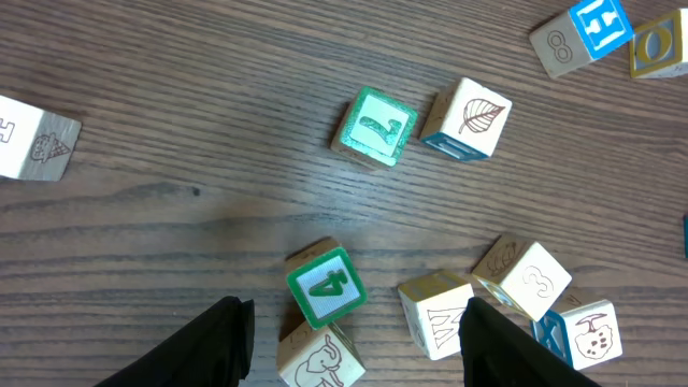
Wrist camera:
Operator: if the hand moves 7 centimeters straight ahead, does it still fall short of the elephant drawing at pixel 316,371
A: Yes
B: No
Robot: B
Operator: does the gripper need to shift right to line up with the elephant cube at pixel 576,329
A: No
B: Yes
Robot: B
Operator: How much left-right adjustment before the fingers are lined up with the elephant drawing at pixel 316,371? Measure in centimetres.
Robot: Left by 1.2 centimeters
Operator: How far sideways must you move the gripper to be aligned with the brown fruit-like drawing at pixel 593,342?
A: right by 13.3 centimeters
B: left by 13.3 centimeters
Robot: A
